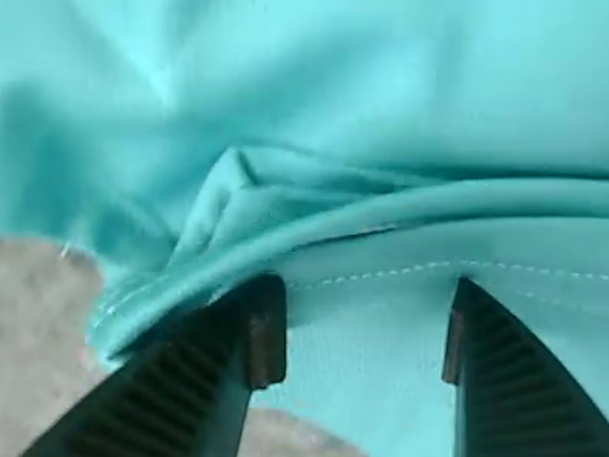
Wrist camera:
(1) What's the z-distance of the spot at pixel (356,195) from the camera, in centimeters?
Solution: 12.4
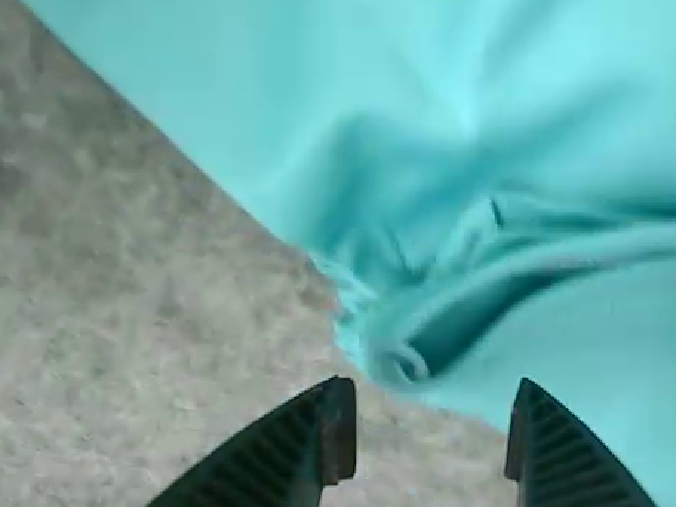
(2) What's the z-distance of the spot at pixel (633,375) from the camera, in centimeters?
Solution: 15.2
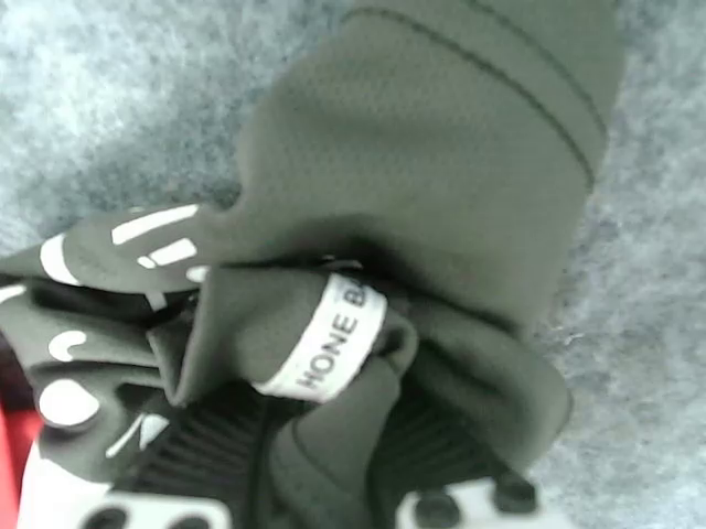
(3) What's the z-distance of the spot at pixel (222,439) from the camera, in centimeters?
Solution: 9.1
